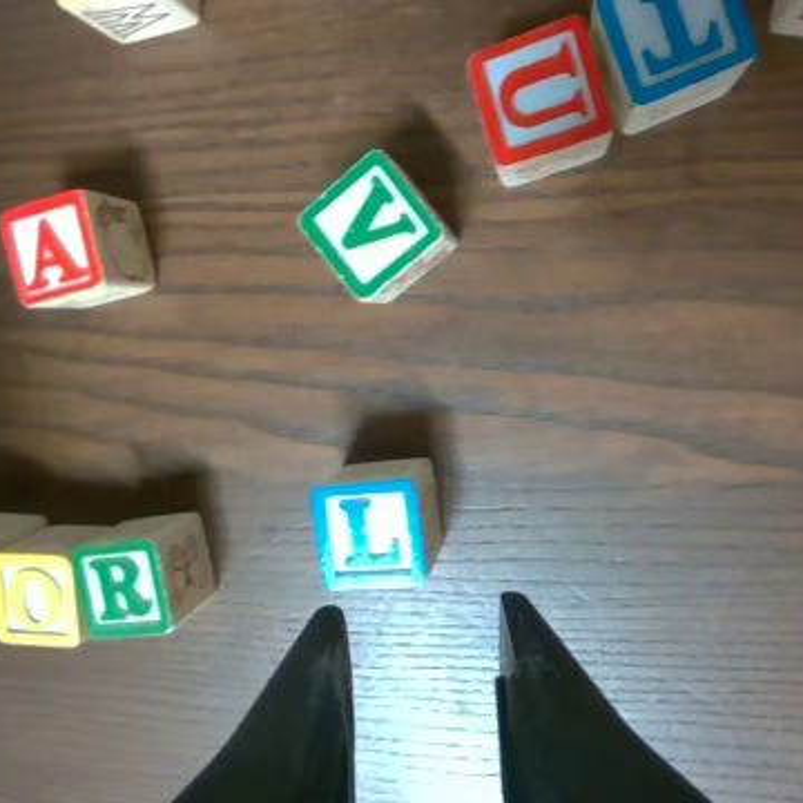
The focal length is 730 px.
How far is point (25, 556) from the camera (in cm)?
22.5
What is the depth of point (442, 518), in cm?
22.7
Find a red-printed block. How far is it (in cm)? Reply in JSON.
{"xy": [76, 237], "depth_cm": 20.8}
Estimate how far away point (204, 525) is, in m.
0.244
